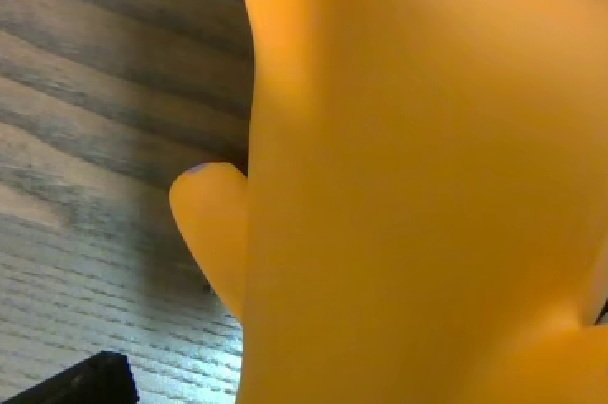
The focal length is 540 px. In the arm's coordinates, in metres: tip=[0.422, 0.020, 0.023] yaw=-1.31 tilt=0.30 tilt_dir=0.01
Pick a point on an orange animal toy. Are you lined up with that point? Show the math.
Orange animal toy: pixel (410, 251)
Going straight down, the gripper lands at: (373, 383)
Offset right in the image: about 0.004 m
Offset up in the image: about 0.029 m
Image right, in the arm's axes = (cos(yaw), sin(yaw)) = (cos(-1.31), sin(-1.31)) = (0.258, -0.966)
Image up, in the arm's axes = (-sin(yaw), cos(yaw)) = (0.966, 0.258)
Move = offset right * image right + offset up * image up = 0.004 * (0.258, -0.966) + 0.029 * (0.966, 0.258) = (0.029, 0.004) m
Goal = tip + move = (0.422, 0.020) + (0.029, 0.004) = (0.451, 0.024) m
Length of the move = sqrt(0.029^2 + 0.004^2) = 0.029 m
Lined up (within 0.02 m)? 0.029 >= 0.02, so no
